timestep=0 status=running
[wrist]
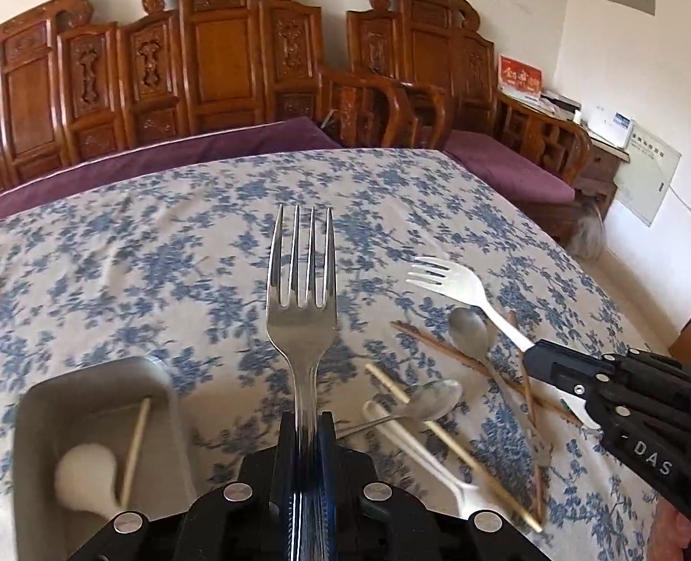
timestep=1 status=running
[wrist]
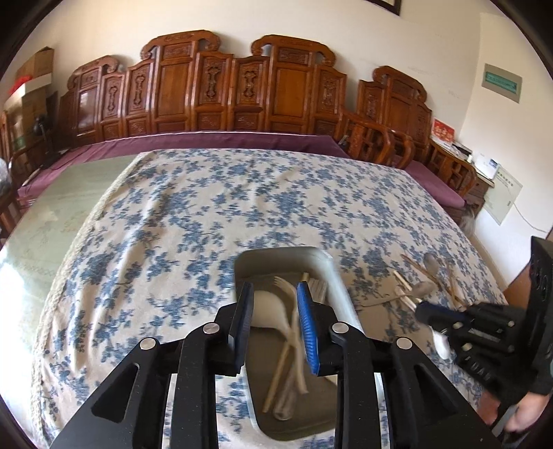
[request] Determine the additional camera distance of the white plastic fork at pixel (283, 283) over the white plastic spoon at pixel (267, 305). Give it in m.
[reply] 0.042
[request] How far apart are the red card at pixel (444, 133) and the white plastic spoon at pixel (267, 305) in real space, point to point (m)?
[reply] 1.971
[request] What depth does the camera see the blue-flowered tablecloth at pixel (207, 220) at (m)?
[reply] 0.357
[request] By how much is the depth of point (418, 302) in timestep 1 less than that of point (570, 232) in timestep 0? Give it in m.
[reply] 0.885
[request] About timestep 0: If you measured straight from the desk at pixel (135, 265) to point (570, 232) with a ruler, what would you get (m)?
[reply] 1.384
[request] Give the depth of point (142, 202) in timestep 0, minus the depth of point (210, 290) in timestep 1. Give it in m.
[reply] 0.202
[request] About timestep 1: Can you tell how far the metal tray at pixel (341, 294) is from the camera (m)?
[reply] 0.231
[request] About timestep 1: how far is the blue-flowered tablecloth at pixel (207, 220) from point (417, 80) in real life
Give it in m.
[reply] 1.757
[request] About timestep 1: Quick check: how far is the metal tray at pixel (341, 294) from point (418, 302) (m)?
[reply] 0.174
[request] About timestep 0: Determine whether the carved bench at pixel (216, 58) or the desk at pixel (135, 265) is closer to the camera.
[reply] desk
